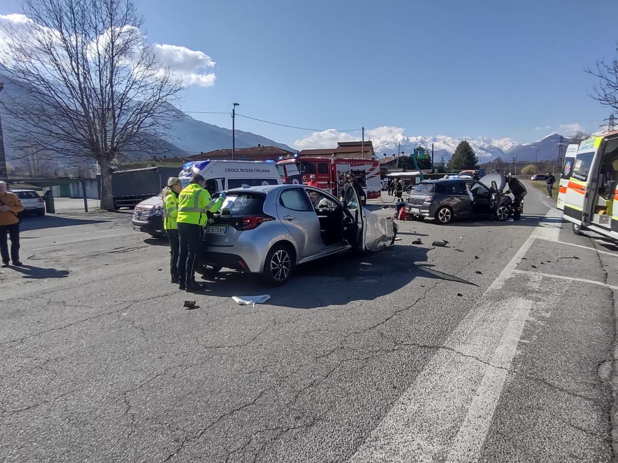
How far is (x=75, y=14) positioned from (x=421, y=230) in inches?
947

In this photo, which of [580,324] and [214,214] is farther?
[214,214]

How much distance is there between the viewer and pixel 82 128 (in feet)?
79.7

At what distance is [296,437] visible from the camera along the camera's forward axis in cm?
255

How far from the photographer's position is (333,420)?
2.72m

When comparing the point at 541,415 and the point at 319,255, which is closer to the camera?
the point at 541,415

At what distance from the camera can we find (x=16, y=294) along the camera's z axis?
607 centimetres

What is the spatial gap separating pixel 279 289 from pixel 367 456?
3665 millimetres

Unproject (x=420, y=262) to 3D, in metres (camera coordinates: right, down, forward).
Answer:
(2.26, 0.62, 7.64)

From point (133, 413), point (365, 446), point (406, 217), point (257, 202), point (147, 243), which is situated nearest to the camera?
point (365, 446)

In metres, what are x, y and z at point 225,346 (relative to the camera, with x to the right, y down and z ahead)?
(-0.84, 1.16, 3.96)

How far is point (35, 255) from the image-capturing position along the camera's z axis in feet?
31.4

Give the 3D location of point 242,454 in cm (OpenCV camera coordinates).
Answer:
(-40, 138, 242)

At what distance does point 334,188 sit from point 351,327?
1836cm

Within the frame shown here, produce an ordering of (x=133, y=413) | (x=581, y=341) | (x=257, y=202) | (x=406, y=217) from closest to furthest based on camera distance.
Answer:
1. (x=133, y=413)
2. (x=581, y=341)
3. (x=257, y=202)
4. (x=406, y=217)

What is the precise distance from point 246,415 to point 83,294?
14.3 feet

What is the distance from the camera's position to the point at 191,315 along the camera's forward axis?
486 centimetres

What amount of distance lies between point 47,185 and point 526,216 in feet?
175

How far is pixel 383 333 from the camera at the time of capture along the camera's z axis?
13.7 feet

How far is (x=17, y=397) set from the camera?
313 centimetres

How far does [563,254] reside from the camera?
8.37 metres

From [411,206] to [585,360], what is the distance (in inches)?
434

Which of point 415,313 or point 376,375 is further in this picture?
point 415,313
